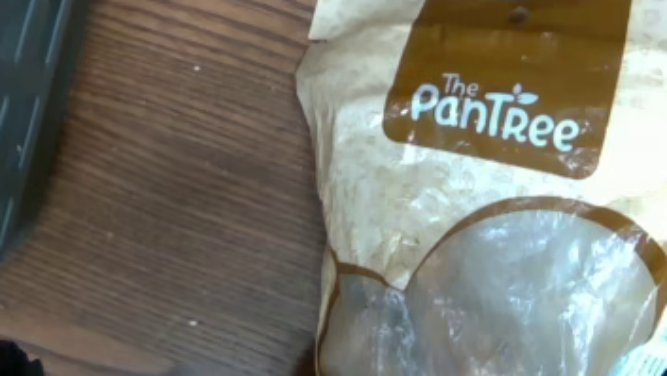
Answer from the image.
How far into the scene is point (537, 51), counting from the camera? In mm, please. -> Roughly 198mm.
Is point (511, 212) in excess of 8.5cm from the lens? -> yes
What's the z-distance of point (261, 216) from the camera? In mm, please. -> It's 253mm away.
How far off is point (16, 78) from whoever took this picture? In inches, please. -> The depth is 7.2in.
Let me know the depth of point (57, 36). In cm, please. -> Looks like 20.2cm.
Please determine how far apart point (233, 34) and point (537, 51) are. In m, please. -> roughly 0.119m
